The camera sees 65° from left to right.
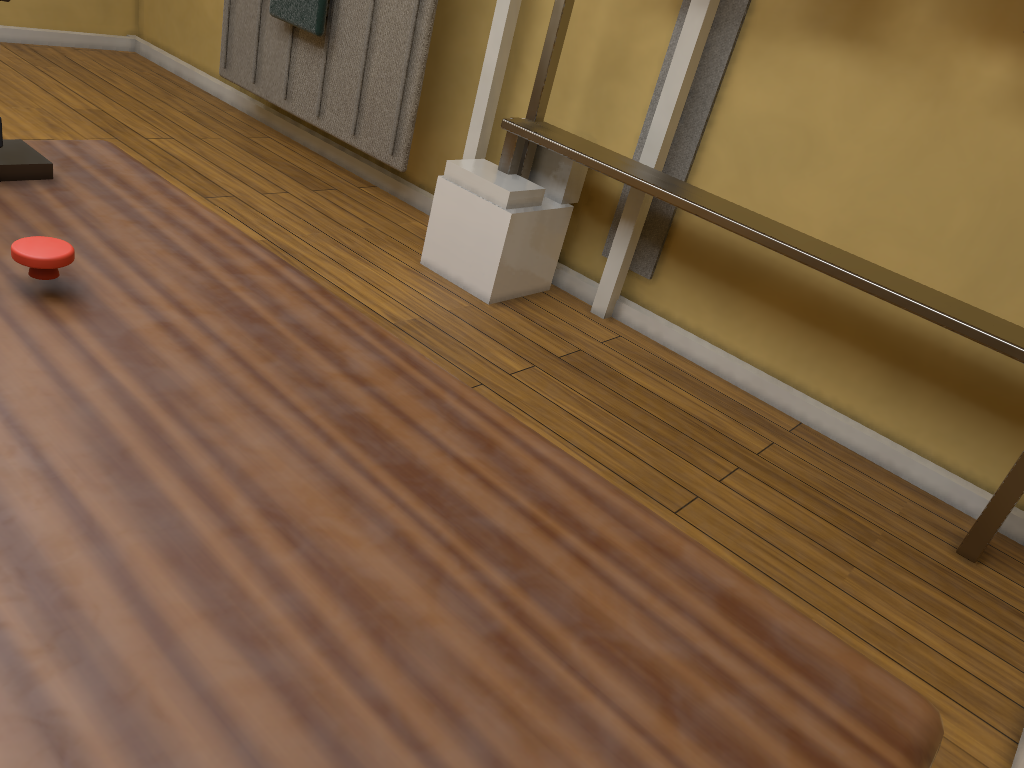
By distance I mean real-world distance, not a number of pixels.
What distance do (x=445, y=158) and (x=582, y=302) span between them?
41.77 inches

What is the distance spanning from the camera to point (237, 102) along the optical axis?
4.727 m

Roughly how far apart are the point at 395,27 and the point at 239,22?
117.2 cm

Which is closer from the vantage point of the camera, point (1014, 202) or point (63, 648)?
point (63, 648)

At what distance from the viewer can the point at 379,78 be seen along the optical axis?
3614 mm

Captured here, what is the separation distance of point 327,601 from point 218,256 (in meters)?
0.671

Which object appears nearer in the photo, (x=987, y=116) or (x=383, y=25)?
(x=987, y=116)

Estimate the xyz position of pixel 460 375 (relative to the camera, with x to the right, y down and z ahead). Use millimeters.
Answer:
(-169, -28, 2649)

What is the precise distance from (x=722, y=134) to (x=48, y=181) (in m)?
2.392

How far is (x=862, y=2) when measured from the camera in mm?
2604

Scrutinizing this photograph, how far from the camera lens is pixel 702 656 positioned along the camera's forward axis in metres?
0.703

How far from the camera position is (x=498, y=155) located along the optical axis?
369.1cm

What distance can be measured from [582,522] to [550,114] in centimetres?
293.7

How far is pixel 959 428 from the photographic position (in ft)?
8.901

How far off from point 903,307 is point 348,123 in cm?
261.0

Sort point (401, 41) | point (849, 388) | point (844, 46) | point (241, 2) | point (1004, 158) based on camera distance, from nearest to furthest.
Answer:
point (1004, 158) < point (844, 46) < point (849, 388) < point (401, 41) < point (241, 2)

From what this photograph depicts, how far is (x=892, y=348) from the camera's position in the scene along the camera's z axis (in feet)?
9.156

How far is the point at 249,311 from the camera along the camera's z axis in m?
1.035

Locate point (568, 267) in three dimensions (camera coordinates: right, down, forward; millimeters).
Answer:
(249, -513, 3560)

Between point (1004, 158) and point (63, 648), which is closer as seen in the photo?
point (63, 648)

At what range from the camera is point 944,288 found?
8.674 ft

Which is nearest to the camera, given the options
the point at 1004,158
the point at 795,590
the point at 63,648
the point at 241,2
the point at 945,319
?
the point at 63,648

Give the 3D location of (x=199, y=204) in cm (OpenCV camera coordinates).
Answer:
(-50.5, -29.0, 130.5)
